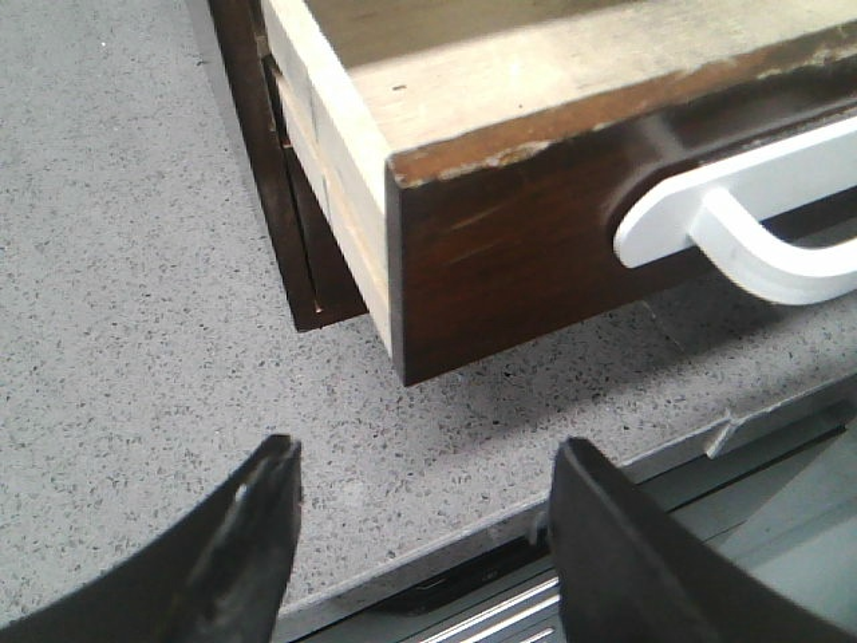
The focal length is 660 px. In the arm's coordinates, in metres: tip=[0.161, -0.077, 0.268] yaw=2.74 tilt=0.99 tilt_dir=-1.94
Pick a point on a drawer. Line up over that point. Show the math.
Drawer: at (477, 139)
Spot straight below the gripper: (429, 641)
Error right in the image ≈ 0.010 m
Error up in the image ≈ 0.056 m
Image right, in the arm's axes = (cos(yaw), sin(yaw)) = (cos(2.74), sin(2.74)) = (-0.920, 0.391)
Image up, in the arm's axes = (-sin(yaw), cos(yaw)) = (-0.391, -0.920)
Move = error right · image right + error up · image up = 0.010 · (-0.920, 0.391) + 0.056 · (-0.391, -0.920) = (-0.031, -0.048) m
Goal = tip + move = (0.161, -0.077) + (-0.031, -0.048) = (0.130, -0.125) m
Distance to move = √((-0.031)² + (-0.048)²) = 0.057 m
Already lined up (within 0.02 m)? 0.057 ≥ 0.02, so no
